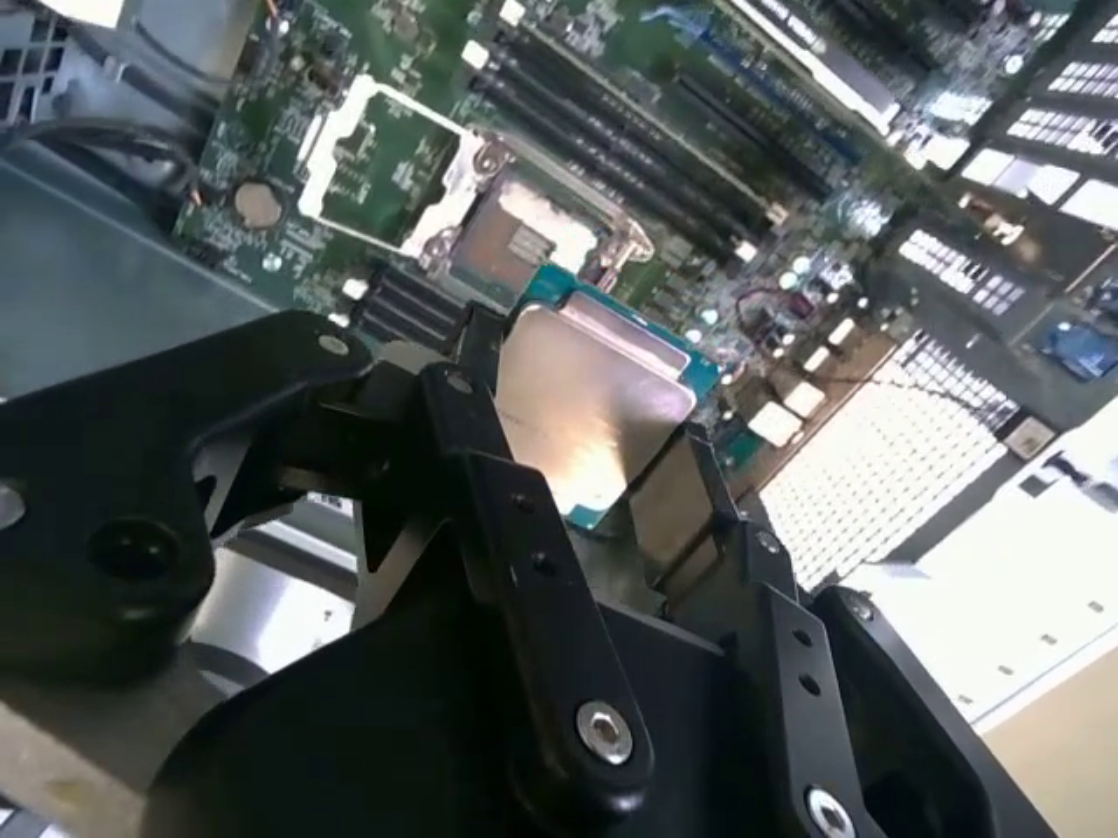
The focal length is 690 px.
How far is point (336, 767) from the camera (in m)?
0.057
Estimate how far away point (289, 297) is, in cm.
34.0
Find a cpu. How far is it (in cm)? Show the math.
Location: (587, 407)
Edges: (507, 331), (656, 453)
Size in the image = sqrt((656 - 507)**2 + (453 - 331)**2) = 193 px
Real size ~ 4.0 cm
Depth = focal length * real size / size in the image = 690 * 4.0 / 193 = 14.3 cm
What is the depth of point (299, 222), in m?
0.321
